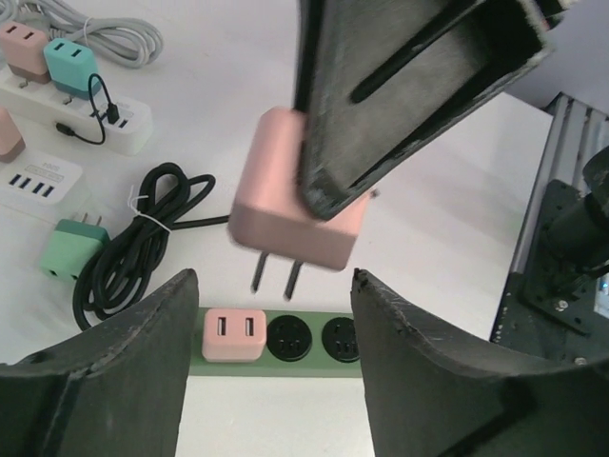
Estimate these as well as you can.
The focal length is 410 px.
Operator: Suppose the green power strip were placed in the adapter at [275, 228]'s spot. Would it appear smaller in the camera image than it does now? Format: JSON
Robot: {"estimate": "no"}
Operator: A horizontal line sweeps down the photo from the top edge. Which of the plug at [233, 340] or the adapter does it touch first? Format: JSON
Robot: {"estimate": "the adapter"}
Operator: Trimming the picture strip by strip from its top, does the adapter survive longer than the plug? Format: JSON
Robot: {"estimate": "no"}
